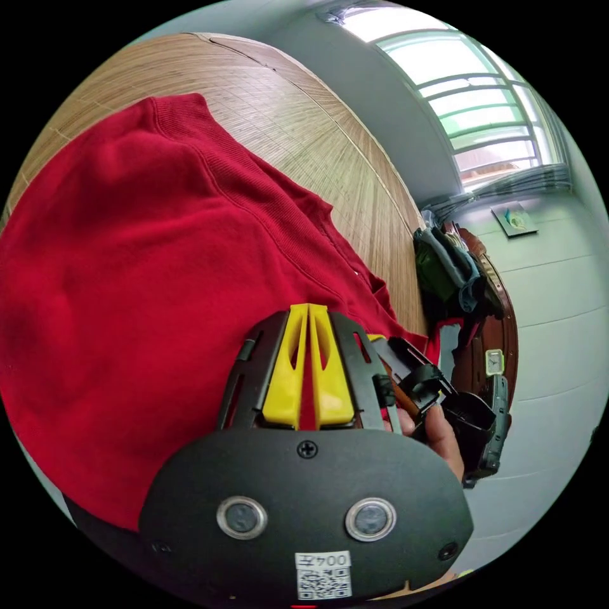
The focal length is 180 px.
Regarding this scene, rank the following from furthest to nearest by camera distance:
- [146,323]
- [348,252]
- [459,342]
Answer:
[459,342]
[348,252]
[146,323]

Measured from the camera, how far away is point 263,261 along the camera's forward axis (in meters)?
0.156

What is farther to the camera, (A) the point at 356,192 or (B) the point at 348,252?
(A) the point at 356,192

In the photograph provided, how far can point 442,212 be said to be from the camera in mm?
1676

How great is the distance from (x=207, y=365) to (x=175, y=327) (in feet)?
0.109

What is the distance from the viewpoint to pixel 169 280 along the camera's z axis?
98 mm

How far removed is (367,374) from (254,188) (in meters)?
0.191

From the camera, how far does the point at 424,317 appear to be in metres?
0.751

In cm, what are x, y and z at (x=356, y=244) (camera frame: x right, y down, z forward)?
(10.9, -14.0, 36.0)

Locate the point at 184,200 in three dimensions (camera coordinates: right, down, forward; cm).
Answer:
(-9.5, -8.5, 10.6)

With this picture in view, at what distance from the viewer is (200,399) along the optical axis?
9.8cm

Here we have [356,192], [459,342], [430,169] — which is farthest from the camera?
[430,169]

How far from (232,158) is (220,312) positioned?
16.1cm

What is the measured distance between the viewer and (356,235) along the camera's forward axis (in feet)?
1.197

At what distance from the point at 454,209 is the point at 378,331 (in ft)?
8.309

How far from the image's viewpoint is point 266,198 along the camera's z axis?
0.169 metres

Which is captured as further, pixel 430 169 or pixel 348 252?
pixel 430 169

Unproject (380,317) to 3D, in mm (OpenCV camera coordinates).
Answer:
(150, 15, 341)

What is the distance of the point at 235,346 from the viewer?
12.6 cm

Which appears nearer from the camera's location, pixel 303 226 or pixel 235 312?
pixel 235 312

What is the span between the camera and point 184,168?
93mm

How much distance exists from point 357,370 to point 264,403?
0.044m

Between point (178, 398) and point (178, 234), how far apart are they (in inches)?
4.37
